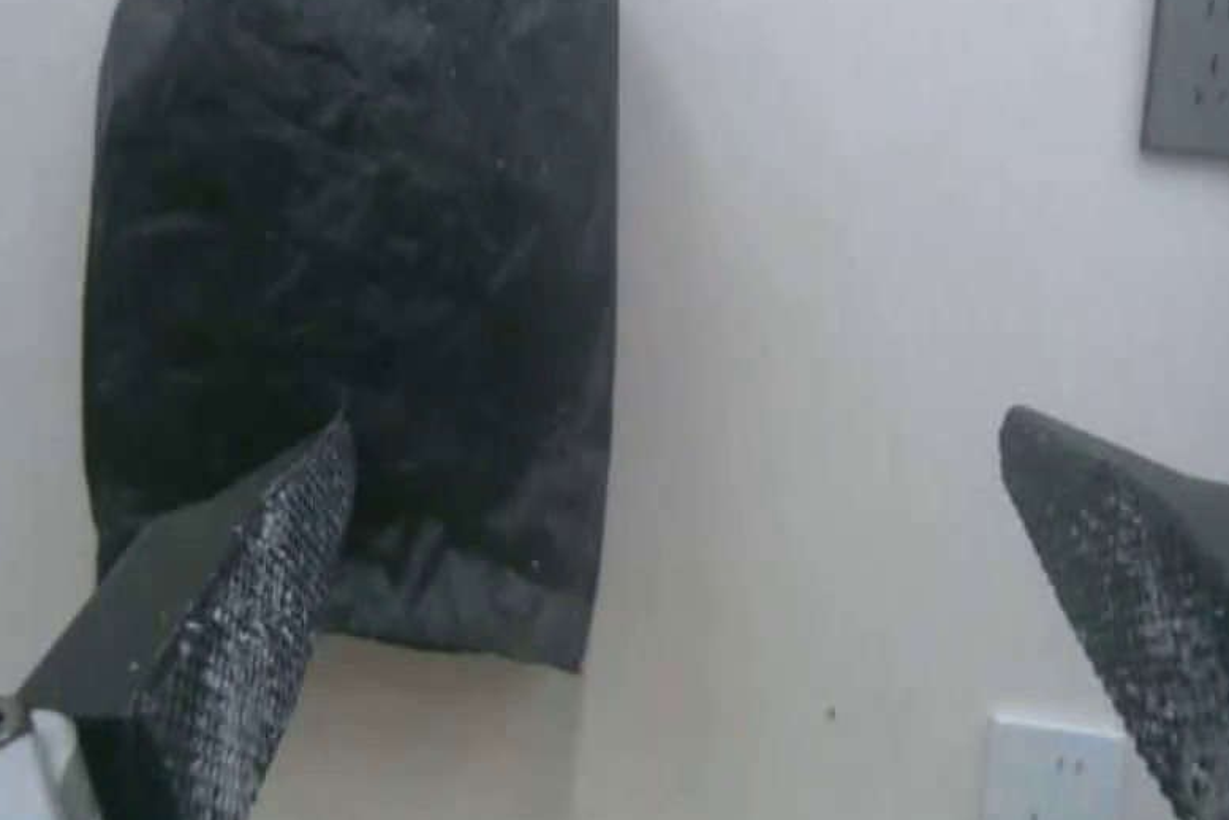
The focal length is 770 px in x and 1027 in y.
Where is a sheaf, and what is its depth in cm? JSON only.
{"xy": [355, 214], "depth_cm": 40.2}
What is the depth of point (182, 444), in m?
0.420
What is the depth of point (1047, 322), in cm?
45.8
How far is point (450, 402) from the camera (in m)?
0.405
